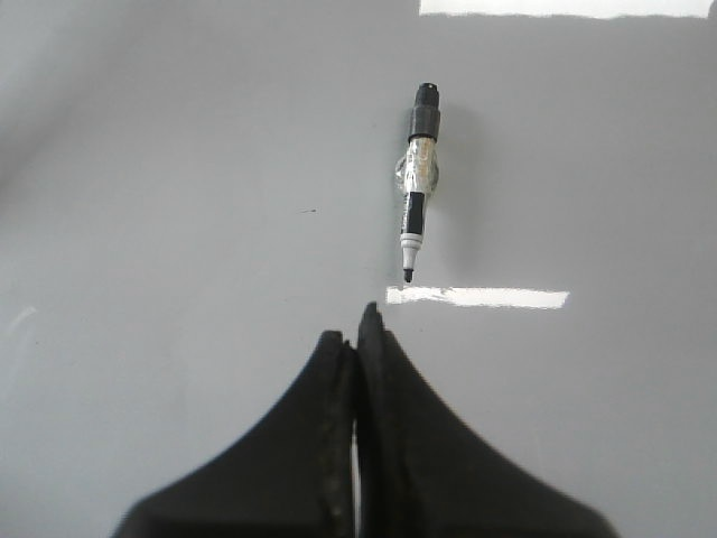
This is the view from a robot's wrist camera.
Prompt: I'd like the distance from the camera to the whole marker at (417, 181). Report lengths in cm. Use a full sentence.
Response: The whole marker at (417, 181) appears at a camera distance of 35.6 centimetres.

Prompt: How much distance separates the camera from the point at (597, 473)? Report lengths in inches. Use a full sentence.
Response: From where the picture was taken, the point at (597, 473) is about 13.8 inches away.

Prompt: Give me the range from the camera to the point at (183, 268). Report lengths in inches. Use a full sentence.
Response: The distance between the lens and the point at (183, 268) is 14.6 inches.

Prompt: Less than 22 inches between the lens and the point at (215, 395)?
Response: yes

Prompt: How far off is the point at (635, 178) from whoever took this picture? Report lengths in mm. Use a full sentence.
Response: The point at (635, 178) is at a depth of 386 millimetres.

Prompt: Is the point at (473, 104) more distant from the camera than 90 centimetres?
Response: no

